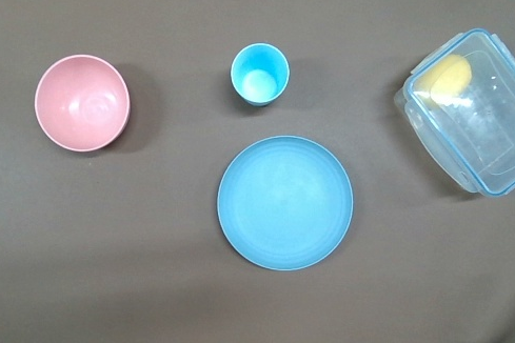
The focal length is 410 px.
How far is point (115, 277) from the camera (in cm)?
64.2
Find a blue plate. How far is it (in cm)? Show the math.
Position in the image: (285, 192)
Opposite edges: (217, 203), (352, 203)
Size in the image = 352 - 217 = 135 px
Actual size ≈ 20.4 cm
Distance = focal length · actual size / size in the image = 410 · 20.4 / 135 = 62.0 cm
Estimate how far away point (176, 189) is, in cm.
63.0
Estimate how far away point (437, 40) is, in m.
0.603
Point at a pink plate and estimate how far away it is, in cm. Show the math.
Position in the image: (82, 100)
Opposite edges: (35, 103), (130, 103)
Size in the image = 130 - 35 = 95 px
Actual size ≈ 13.6 cm
Distance = focal length · actual size / size in the image = 410 · 13.6 / 95 = 58.7 cm
